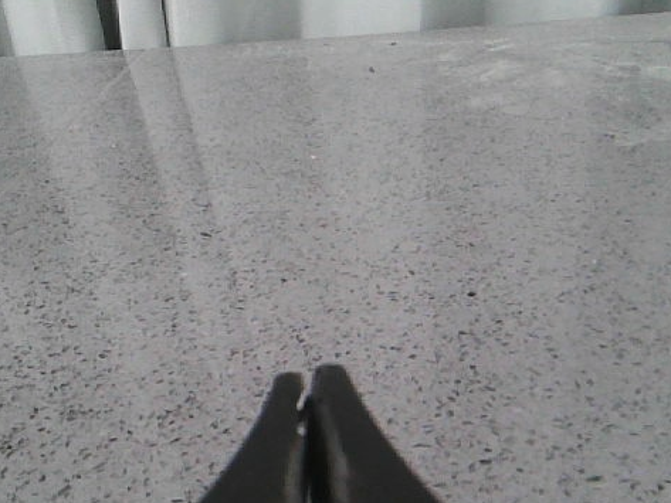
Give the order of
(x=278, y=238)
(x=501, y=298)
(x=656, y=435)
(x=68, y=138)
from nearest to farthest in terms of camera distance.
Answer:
(x=656, y=435), (x=501, y=298), (x=278, y=238), (x=68, y=138)

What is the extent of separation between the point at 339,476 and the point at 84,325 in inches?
8.20

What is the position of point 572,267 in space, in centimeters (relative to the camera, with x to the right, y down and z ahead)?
(9.4, 0.6, 28.2)

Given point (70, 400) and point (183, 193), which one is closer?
point (70, 400)

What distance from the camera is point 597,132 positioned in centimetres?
39.9

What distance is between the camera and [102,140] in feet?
1.433

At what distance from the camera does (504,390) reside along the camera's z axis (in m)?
0.224

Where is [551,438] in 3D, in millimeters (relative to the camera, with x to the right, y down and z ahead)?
(62, 53, 206)

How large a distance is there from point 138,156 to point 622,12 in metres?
0.456

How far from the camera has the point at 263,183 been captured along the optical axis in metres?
0.368

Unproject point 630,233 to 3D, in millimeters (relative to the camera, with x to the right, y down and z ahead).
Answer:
(125, -8, 303)

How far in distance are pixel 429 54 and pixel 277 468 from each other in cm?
51.9

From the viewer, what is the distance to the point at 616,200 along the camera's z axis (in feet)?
1.079

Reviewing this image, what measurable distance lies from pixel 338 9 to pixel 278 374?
46.9 centimetres

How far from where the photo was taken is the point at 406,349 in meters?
0.243

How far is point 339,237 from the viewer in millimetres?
313

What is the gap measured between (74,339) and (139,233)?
0.268 feet

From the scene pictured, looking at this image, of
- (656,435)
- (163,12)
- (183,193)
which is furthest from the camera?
(163,12)

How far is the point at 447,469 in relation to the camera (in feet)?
0.649

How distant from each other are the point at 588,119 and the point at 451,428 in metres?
0.269

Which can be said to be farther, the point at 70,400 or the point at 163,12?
the point at 163,12

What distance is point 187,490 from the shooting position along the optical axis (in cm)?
19.5

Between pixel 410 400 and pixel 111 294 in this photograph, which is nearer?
pixel 410 400
